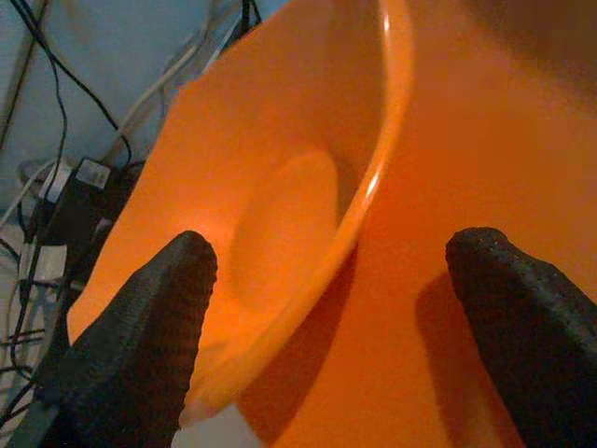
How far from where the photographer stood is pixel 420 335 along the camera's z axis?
100 millimetres

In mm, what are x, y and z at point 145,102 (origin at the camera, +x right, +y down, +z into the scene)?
(-191, -158, 462)

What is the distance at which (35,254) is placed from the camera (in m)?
0.456

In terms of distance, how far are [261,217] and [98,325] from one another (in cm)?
12.5

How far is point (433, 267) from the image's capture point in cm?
10.4

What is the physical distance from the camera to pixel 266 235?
18.1 centimetres

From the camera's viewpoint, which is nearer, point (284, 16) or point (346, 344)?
point (346, 344)

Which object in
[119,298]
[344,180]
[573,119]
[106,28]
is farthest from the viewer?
[106,28]

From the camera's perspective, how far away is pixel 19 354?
19.08 inches

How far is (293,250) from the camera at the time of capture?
0.161 metres

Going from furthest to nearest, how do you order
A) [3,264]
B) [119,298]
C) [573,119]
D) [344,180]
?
[3,264]
[344,180]
[573,119]
[119,298]

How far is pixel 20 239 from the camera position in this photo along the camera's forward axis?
0.550 metres

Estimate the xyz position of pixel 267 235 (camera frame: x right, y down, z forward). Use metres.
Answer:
(-0.016, 0.003, 0.180)

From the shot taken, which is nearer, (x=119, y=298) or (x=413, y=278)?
(x=119, y=298)

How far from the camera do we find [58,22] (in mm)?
385

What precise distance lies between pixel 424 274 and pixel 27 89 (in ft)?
1.707

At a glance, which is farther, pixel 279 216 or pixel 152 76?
pixel 152 76

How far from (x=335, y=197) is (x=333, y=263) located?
80mm

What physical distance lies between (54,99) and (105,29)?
0.121m

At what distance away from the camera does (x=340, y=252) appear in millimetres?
79

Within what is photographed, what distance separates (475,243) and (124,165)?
0.531m

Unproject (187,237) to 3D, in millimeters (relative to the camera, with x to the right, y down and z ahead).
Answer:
(-29, 2, 96)

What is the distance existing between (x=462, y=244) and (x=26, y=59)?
1.651ft
